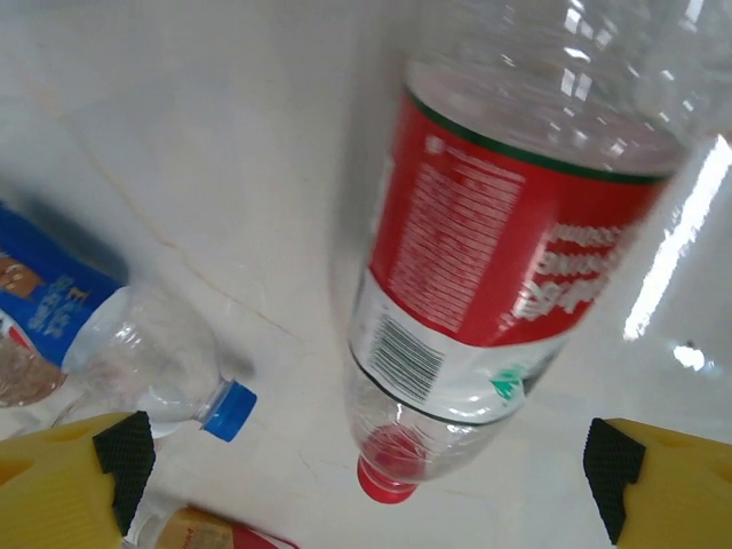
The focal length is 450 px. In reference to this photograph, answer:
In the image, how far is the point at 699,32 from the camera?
4.28 inches

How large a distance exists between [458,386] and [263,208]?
0.357 ft

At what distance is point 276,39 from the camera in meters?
0.14

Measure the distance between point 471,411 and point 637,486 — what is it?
6.1 centimetres

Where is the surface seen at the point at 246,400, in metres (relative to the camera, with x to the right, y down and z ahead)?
(-0.065, 0.070, 0.247)

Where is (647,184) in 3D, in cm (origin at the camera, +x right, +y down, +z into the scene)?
(5.6, -1.8, 8.8)

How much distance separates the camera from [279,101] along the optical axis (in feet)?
0.51

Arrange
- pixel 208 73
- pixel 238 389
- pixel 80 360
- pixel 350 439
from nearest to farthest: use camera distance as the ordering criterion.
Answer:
pixel 208 73 → pixel 80 360 → pixel 238 389 → pixel 350 439

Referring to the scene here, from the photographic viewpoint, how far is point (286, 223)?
0.19 metres

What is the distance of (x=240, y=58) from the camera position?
0.15 meters

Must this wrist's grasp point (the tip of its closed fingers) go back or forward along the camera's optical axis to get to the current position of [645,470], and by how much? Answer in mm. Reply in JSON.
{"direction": "back", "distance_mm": 17}

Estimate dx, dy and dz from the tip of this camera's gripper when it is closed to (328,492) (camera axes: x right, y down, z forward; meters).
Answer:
(-0.028, 0.134, 0.249)

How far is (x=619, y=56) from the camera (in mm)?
117

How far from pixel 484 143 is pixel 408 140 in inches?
0.83

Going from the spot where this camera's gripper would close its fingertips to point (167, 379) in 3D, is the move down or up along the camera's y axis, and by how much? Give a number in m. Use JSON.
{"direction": "down", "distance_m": 0.020}

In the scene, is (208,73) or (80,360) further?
(80,360)

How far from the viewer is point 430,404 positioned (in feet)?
0.46

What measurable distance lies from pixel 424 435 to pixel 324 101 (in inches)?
4.65

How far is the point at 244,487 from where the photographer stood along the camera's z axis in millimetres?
393

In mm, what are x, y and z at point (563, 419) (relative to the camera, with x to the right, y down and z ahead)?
(93, 68, 209)

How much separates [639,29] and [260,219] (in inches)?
5.71

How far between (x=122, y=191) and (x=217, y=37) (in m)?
0.10

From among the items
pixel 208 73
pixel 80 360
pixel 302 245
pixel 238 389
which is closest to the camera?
pixel 208 73

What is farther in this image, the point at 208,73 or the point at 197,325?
the point at 197,325

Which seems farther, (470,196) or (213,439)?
(213,439)

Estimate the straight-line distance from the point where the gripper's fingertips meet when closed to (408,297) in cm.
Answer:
4.1

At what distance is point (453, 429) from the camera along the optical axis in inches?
5.76
